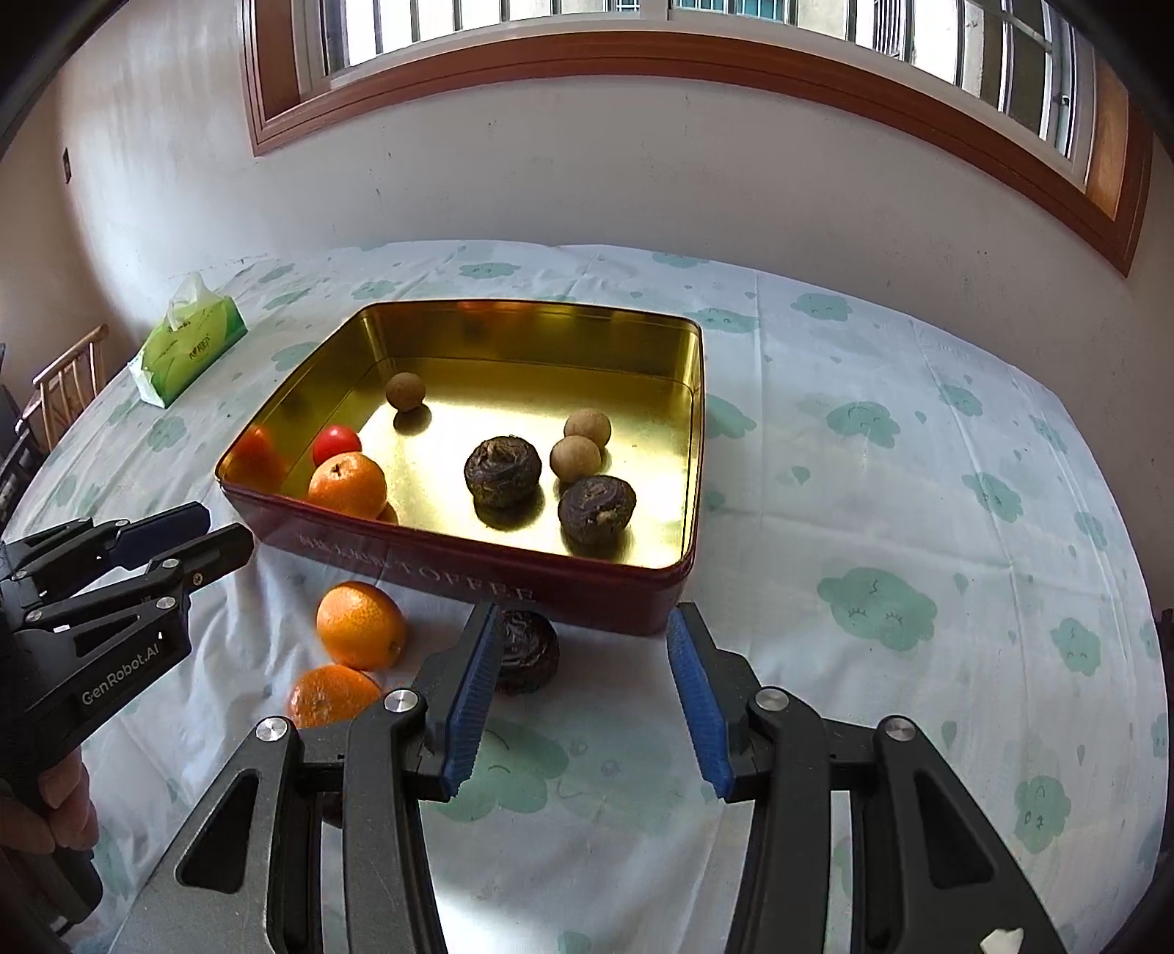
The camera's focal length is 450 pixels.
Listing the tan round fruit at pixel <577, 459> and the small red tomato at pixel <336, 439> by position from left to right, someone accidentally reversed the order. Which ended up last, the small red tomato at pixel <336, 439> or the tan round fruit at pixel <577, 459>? the small red tomato
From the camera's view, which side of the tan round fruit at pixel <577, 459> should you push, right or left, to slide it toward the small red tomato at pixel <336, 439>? right
